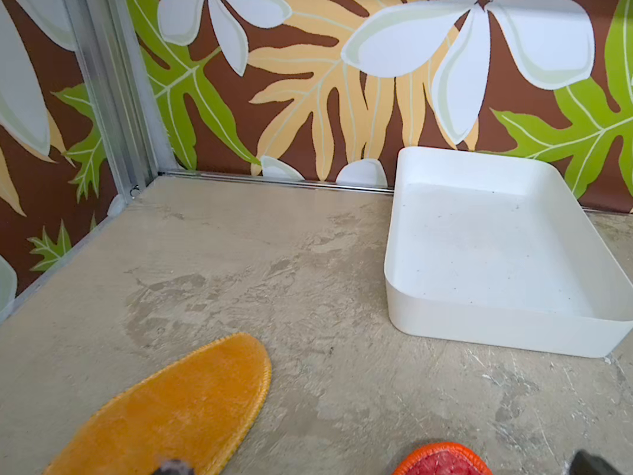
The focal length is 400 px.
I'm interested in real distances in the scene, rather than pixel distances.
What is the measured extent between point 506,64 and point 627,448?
13.75 inches

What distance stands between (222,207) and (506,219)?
306 mm

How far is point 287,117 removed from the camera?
1.606 ft

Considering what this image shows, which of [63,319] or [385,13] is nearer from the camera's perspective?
[63,319]

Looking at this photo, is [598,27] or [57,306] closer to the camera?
[57,306]

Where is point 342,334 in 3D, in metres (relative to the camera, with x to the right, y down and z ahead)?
(0.021, 0.066, 0.288)

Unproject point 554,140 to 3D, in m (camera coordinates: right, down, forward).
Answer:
(0.279, -0.107, 0.426)

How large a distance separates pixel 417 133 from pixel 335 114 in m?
0.098

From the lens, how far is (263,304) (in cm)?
31.8

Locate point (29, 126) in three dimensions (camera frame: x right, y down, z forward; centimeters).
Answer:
(-24.2, -8.9, 40.4)

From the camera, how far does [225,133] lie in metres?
0.521

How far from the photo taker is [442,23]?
1.290 ft

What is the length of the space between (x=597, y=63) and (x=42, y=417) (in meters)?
0.530

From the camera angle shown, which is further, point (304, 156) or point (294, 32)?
point (304, 156)

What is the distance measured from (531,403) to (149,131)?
50.0 cm

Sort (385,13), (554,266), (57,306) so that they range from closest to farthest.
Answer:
(57,306), (554,266), (385,13)

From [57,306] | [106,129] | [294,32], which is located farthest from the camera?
[106,129]

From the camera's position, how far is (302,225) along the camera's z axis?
409 millimetres

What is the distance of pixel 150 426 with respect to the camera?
0.756 ft

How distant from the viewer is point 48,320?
0.313 metres

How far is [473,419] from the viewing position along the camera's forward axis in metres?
0.225

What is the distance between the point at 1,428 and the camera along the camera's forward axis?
0.246 meters

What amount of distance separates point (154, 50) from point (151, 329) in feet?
1.024
